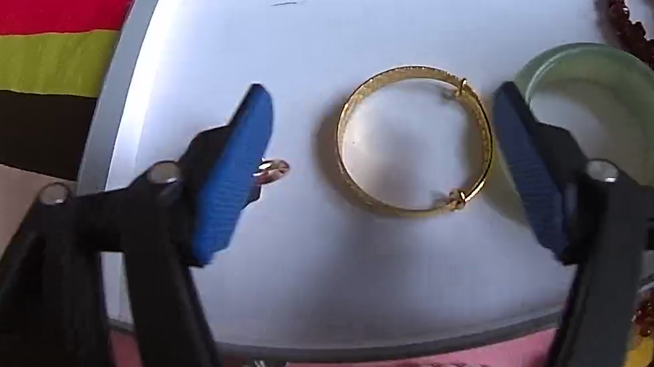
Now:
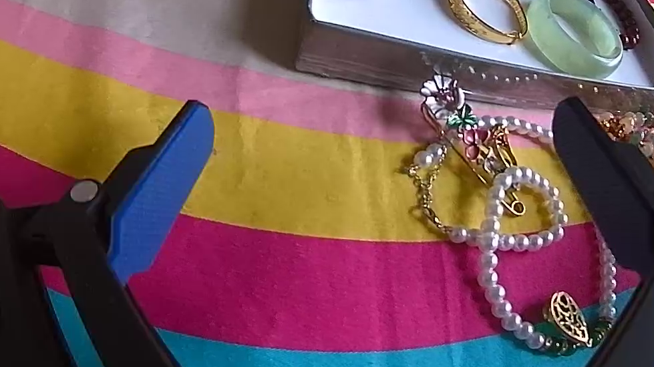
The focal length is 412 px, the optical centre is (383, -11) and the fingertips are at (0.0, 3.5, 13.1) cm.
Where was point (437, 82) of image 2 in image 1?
[257, 366]
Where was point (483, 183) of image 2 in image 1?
out of view
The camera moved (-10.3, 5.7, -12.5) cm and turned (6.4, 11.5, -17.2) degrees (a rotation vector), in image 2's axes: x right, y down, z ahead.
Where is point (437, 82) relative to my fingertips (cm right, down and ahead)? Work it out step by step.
Same point in image 1: (257, 366)
Lens distortion: too large to triangulate
Depth ≈ 17.8 cm
Right of the camera = (x − centre x) × depth ÷ focal length = (437 − 383) × 17.8 ÷ 412 = 2.3 cm
Down from the camera = (y − centre y) × depth ÷ focal length = (82 − (-11)) × 17.8 ÷ 412 = 4.0 cm
Offset = (right, down, depth) − fingertips = (2.3, 4.0, 17.8) − (0.0, 3.5, 13.1) = (2.3, 0.5, 4.7) cm
Between the fingers? no
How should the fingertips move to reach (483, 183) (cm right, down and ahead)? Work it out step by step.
Same point in image 1: out of view, so can't triangulate
Depth ≈ 16.4 cm
Right of the camera ≈ 4.5 cm
Down from the camera ≈ 8.6 cm
Offset = (right, down, depth) − fingertips = (4.5, 8.6, 16.4) − (0.0, 3.5, 13.1) = (4.5, 5.1, 3.3) cm
Between the fingers? no
